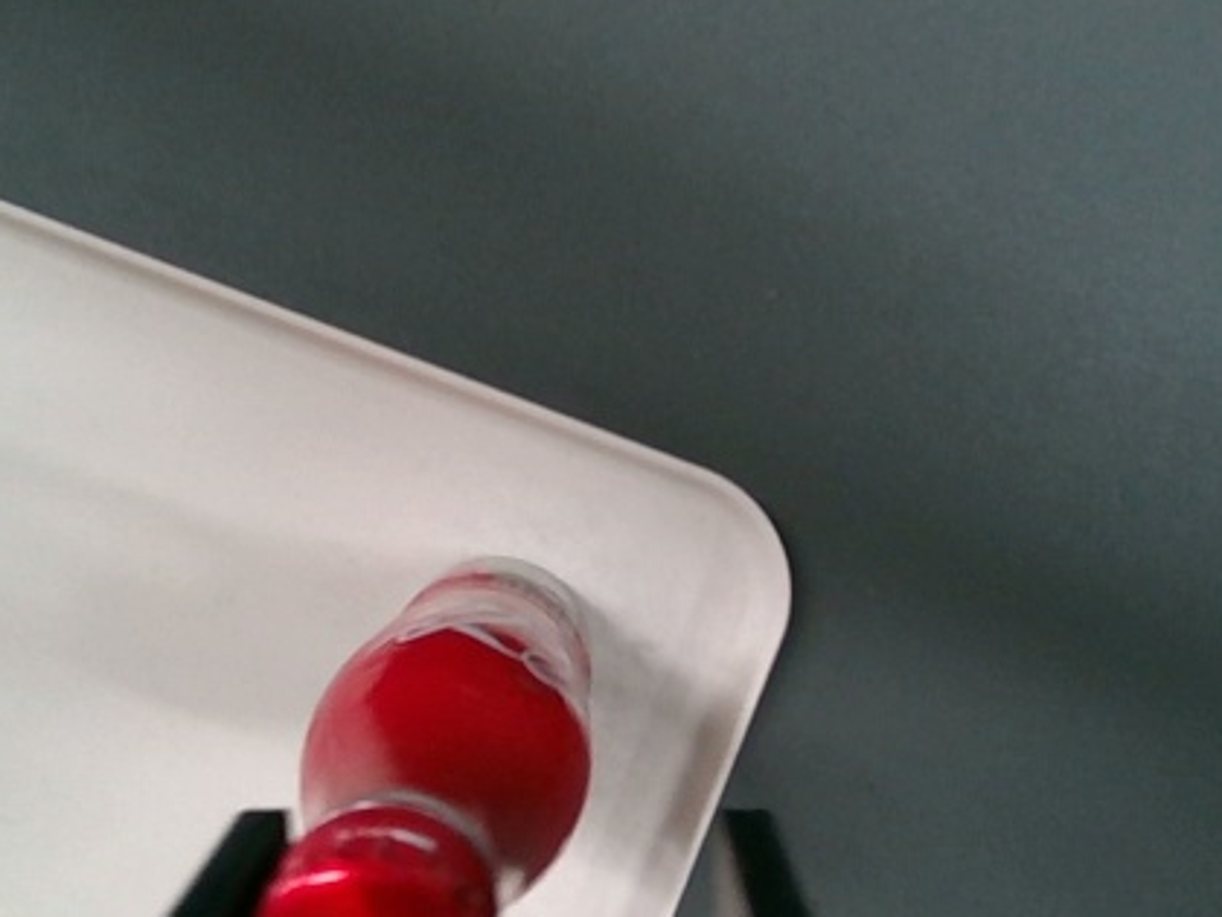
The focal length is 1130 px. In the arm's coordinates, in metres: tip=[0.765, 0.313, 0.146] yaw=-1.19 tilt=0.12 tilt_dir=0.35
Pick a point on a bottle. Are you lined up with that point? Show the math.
Bottle: pixel (452, 746)
Where the gripper would land: (489, 861)
Gap right in the image ≈ -0.006 m
Gap up in the image ≈ 0.012 m
Image right, in the arm's axes = (cos(yaw), sin(yaw)) = (cos(-1.19), sin(-1.19)) = (0.372, -0.928)
Image up, in the arm's axes = (-sin(yaw), cos(yaw)) = (0.928, 0.372)
Move = gap right * image right + gap up * image up = -0.006 * (0.372, -0.928) + 0.012 * (0.928, 0.372) = (0.009, 0.010) m
Goal = tip + move = (0.765, 0.313) + (0.009, 0.010) = (0.774, 0.323) m
Distance to move = sqrt(0.009^2 + 0.010^2) = 0.013 m
Lined up (within 0.02 m)? 0.013 < 0.02, so yes
